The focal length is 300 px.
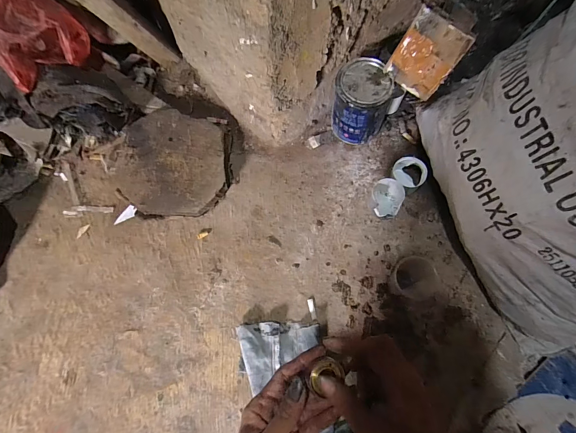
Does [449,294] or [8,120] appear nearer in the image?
[449,294]

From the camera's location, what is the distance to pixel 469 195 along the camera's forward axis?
17.12 inches

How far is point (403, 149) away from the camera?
0.662 metres

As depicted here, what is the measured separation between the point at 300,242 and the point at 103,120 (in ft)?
1.492

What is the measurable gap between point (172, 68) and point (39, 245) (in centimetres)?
46.2

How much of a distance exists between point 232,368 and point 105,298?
267 millimetres

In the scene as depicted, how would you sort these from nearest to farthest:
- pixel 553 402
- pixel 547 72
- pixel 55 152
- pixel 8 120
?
pixel 547 72, pixel 553 402, pixel 8 120, pixel 55 152

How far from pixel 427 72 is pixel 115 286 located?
2.201 ft

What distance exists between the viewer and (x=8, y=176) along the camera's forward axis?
2.134ft

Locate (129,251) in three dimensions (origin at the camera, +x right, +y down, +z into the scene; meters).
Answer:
(-0.301, 0.067, 0.598)

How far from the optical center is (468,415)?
1.553 ft

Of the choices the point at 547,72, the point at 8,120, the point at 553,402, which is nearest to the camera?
the point at 547,72

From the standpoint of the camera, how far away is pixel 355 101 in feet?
1.804

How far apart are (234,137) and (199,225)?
20.9cm

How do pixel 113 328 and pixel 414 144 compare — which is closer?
pixel 113 328

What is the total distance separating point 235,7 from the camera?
44.4 cm

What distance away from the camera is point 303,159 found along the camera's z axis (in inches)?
26.00

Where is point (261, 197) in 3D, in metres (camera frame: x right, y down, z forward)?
(-0.052, -0.038, 0.631)

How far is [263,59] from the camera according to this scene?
0.472 m

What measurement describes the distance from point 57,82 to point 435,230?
31.93 inches

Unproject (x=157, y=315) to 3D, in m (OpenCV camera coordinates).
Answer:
(-0.233, 0.180, 0.554)

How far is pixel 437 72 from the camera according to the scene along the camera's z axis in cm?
50.3

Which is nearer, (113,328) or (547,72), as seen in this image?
(547,72)
